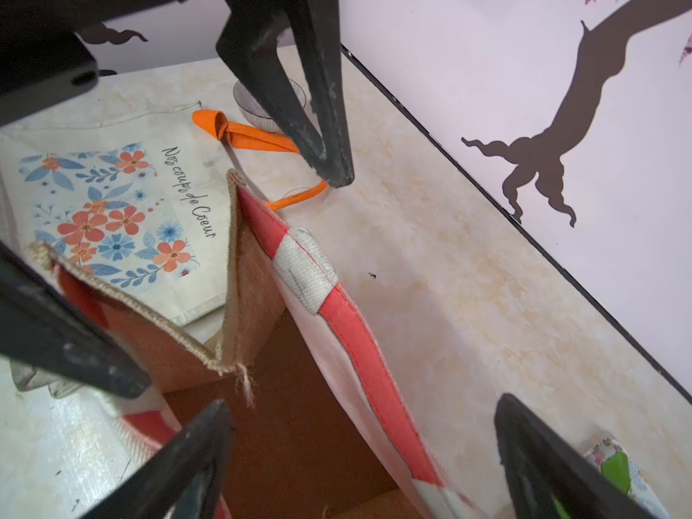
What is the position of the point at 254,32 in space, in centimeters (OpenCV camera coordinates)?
(-3.7, -8.7, 11.9)

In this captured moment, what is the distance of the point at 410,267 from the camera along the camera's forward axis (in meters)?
0.442

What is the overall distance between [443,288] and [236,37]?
0.388 meters

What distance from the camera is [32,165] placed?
0.402 meters

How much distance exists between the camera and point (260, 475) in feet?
0.987

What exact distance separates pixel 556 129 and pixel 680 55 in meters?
0.145

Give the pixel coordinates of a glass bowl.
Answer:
(254,106)

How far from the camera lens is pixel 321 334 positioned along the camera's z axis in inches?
7.22

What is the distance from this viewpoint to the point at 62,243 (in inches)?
14.26

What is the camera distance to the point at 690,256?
38.2 centimetres

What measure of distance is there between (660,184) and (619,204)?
51 millimetres

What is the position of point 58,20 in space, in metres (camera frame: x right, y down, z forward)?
(-0.082, -0.064, 0.086)

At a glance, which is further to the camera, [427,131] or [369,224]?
[427,131]

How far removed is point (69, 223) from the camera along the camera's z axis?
1.234 feet

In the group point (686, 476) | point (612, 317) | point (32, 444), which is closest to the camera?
point (32, 444)

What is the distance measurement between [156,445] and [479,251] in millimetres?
472

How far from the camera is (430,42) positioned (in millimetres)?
547

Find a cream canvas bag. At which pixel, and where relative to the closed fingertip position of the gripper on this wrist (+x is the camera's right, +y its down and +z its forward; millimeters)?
(115, 211), offset (-304, -106, 298)

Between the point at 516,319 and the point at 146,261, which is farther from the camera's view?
the point at 516,319
